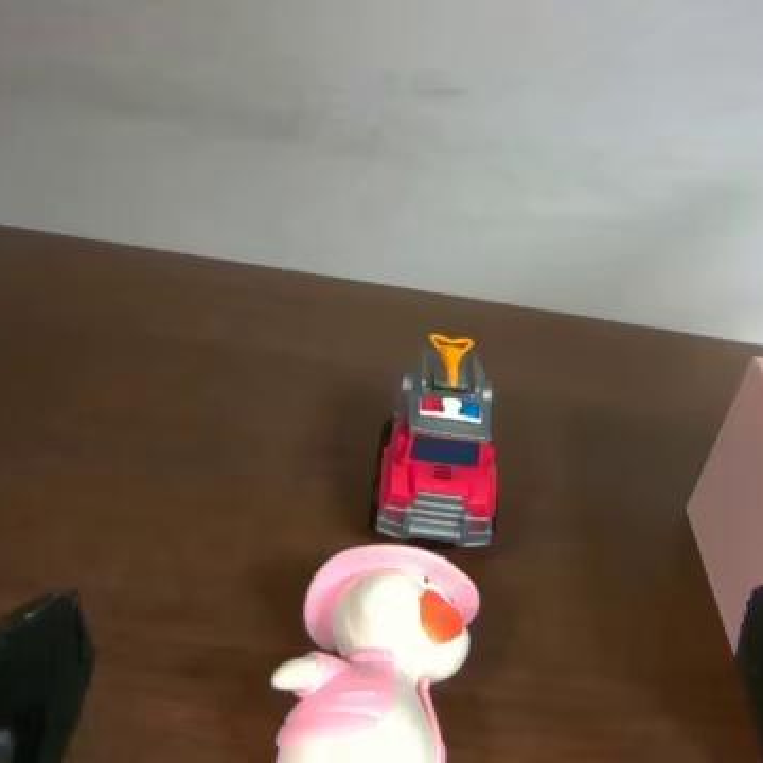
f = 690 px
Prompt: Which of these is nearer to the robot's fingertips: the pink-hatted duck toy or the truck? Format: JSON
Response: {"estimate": "pink-hatted duck toy"}

